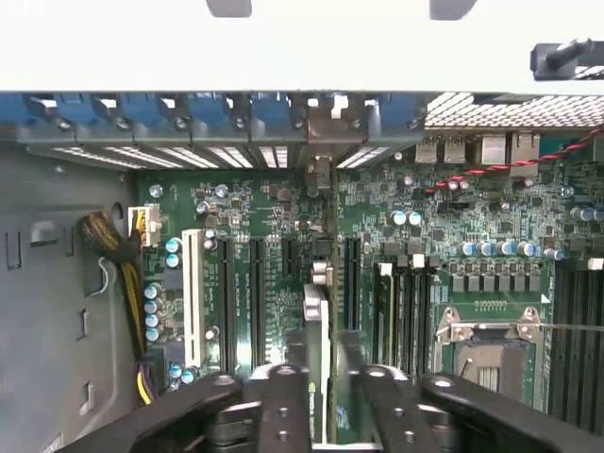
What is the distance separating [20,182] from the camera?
0.14 m

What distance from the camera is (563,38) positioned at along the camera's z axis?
0.304ft

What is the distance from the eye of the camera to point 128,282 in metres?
0.22

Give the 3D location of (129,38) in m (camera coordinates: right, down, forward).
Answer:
(-0.040, -0.045, 0.086)

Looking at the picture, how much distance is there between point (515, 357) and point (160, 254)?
0.816ft

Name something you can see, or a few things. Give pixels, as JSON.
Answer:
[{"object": "gpu", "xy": [318, 363]}]

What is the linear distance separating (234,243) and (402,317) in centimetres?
12.2

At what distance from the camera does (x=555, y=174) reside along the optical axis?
0.25 metres

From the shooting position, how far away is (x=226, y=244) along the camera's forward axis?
23.7cm

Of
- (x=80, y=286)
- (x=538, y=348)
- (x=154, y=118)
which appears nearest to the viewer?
(x=154, y=118)

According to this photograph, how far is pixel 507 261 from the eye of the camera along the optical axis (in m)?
0.25

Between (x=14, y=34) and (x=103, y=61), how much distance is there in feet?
0.07

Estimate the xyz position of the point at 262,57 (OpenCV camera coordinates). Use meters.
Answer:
(-0.009, -0.042, 0.088)

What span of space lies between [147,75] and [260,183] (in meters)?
0.15

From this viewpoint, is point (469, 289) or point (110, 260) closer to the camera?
point (110, 260)

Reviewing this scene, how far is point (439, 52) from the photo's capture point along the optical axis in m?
0.09

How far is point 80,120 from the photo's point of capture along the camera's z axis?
0.401ft

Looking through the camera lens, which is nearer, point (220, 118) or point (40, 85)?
point (40, 85)
